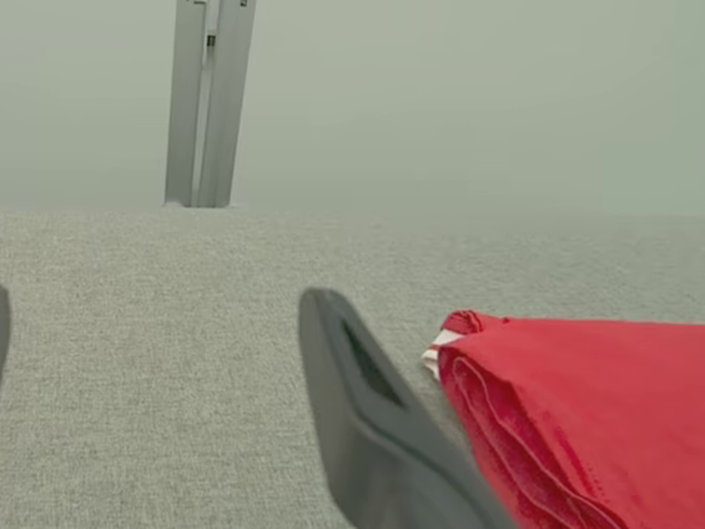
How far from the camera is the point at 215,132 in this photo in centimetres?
81.6

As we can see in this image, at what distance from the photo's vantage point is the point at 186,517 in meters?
0.26

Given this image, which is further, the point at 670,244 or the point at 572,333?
the point at 670,244

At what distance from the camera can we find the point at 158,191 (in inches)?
32.70

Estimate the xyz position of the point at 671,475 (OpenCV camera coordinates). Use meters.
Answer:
(0.107, 0.074, 0.291)

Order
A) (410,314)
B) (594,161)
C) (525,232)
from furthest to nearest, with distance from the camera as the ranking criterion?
(594,161)
(525,232)
(410,314)

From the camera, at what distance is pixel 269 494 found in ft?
0.90

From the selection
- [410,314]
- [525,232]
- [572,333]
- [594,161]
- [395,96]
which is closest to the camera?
[572,333]

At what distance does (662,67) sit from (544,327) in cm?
74.1

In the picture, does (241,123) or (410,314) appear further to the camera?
(241,123)

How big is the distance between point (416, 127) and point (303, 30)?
185 mm

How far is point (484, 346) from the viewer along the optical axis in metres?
0.32

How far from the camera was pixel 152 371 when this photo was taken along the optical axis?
0.32 m

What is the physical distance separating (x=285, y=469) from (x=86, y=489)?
7.9 centimetres

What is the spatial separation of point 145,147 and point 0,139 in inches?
6.46

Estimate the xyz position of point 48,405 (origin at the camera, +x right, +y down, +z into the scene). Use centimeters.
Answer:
(-12.5, 6.0, 28.5)

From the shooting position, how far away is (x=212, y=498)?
0.875ft

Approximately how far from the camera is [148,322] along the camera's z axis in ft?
1.16

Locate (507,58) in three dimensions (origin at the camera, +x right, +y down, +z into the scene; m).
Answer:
(0.167, -0.234, 0.905)

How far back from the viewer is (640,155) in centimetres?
104.0

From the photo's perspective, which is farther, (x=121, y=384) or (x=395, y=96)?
(x=395, y=96)

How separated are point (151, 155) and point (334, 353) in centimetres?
75.5

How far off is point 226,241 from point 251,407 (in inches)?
6.75
